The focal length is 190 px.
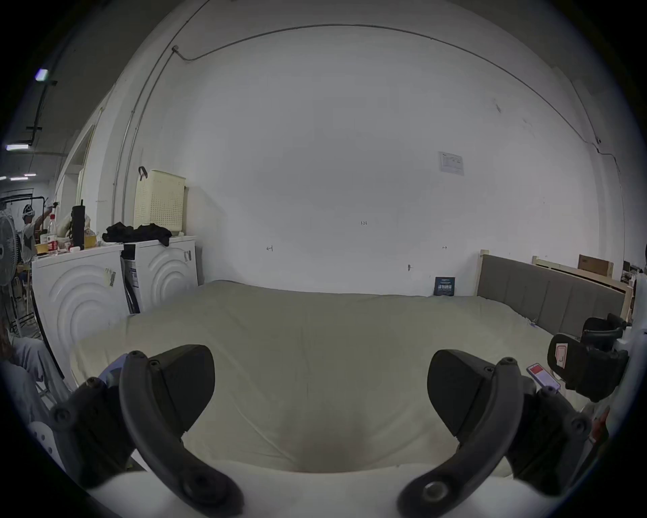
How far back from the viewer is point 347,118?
3.701 ft

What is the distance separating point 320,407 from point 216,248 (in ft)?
4.49

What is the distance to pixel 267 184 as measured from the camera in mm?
1250

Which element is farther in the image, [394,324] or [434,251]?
[434,251]

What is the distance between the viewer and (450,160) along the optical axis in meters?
1.09

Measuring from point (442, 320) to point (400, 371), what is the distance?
1.487ft

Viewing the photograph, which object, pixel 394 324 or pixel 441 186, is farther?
pixel 441 186

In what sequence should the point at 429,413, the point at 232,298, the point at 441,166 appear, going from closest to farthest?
the point at 429,413 < the point at 232,298 < the point at 441,166

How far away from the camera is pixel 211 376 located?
0.250ft

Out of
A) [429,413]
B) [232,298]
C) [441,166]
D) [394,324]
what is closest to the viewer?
[429,413]

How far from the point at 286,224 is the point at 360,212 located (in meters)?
0.50

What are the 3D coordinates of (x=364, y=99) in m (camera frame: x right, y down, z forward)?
(0.302, -1.208, 1.090)

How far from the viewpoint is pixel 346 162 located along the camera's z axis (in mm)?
1180

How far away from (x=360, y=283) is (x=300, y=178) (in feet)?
2.69

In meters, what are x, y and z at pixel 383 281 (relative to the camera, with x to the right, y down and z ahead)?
(0.404, 0.148, 1.259)

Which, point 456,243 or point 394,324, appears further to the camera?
point 456,243

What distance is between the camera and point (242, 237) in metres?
1.32

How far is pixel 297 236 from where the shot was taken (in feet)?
4.19

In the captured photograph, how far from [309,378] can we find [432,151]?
153.1cm

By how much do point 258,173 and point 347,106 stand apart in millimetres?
834

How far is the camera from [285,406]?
35.2cm

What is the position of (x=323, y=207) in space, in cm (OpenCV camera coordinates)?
(-0.5, -34.4, 123.7)

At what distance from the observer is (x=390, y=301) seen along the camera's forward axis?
42.06 inches
